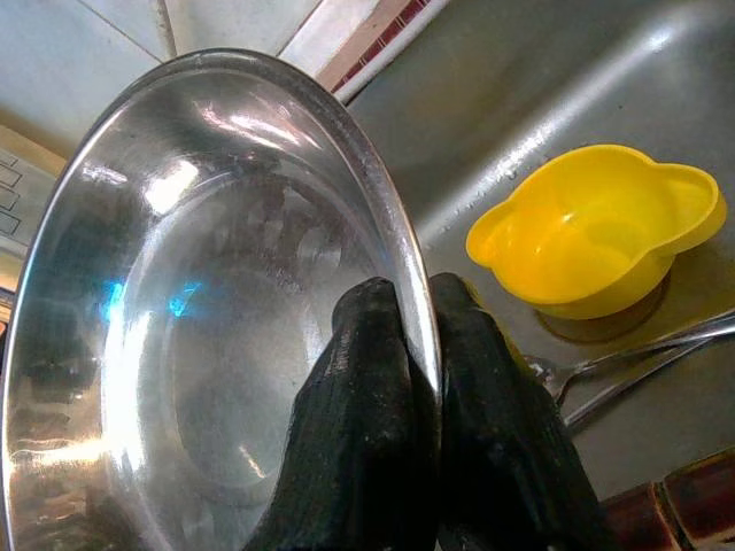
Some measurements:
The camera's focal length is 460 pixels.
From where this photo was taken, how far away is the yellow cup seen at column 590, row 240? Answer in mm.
296 millimeters

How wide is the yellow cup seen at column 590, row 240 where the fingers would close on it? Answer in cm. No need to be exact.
11 centimeters

